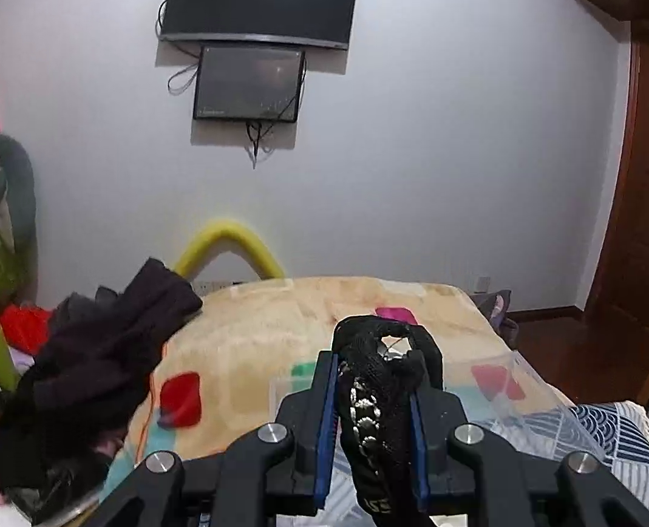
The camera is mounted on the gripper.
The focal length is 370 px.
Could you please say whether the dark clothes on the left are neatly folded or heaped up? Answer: The dark clothes are heaped up in a messy pile.
the depth at point [586, 258] in centimeters? Round it. Answer: About 197 centimeters.
Along the optical axis, what's the offset from point [369, 389] to point [387, 151] in centimeters? Round it. Answer: By about 140 centimeters.
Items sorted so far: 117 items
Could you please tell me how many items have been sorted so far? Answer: So far, 117 items have been sorted.
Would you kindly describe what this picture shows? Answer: A two-jawed gripper holds a black item with a silver chain over a bed with a patterned blanket, with a pile of dark clothes to the left and a screen mounted on the pale wall behind.
distance from camera to the beige blanket seen at [312, 314] in centimeters? Round it. Answer: It's roughly 73 centimeters from the lens.
point [585, 362] or point [197, 378] nearer to camera Answer: Point [197, 378], by the look of it.
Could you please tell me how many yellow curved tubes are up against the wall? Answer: There is one yellow curved tube against the wall.
